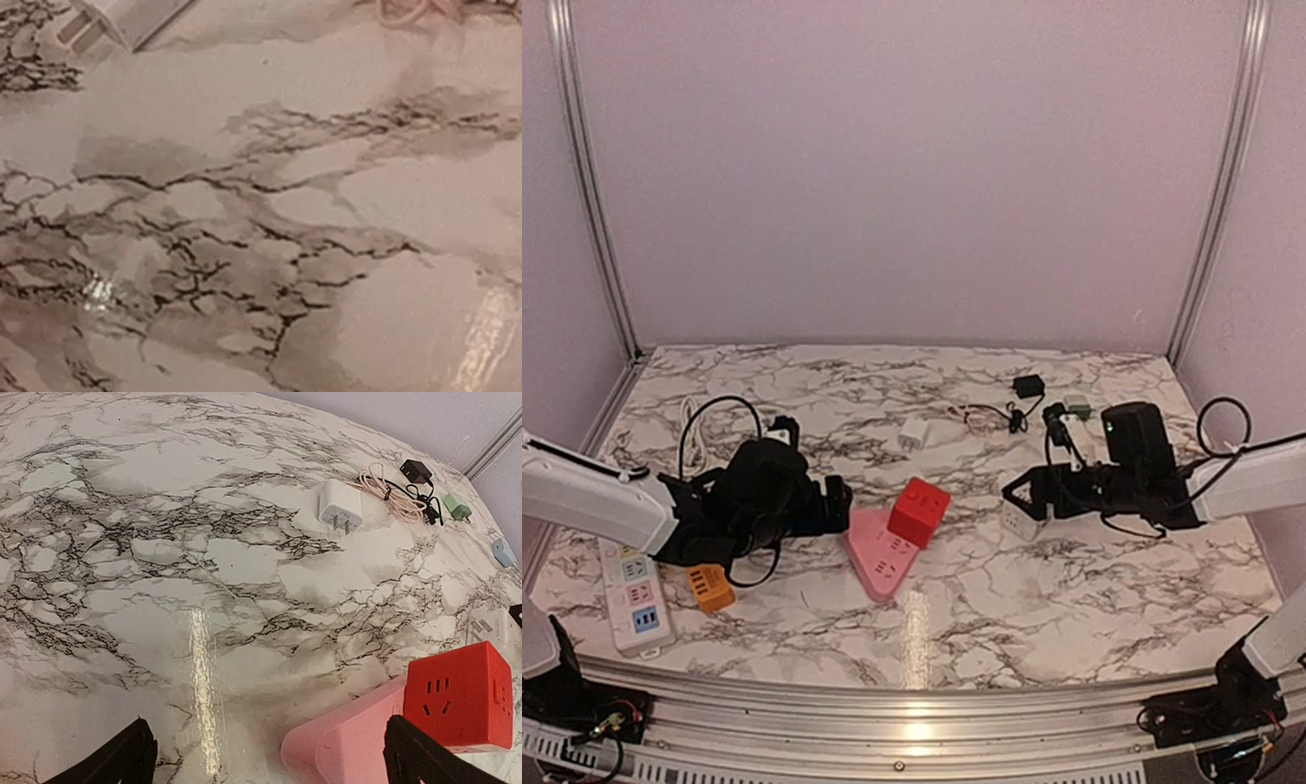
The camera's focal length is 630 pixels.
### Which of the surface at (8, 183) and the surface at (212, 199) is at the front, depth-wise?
the surface at (212, 199)

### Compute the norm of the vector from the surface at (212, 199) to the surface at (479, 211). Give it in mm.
approx. 84 mm

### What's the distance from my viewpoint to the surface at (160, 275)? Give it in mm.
approx. 196 mm

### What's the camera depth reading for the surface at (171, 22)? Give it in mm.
approx. 255 mm

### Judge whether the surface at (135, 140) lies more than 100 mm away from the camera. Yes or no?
yes

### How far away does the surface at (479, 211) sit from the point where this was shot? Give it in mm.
approx. 178 mm

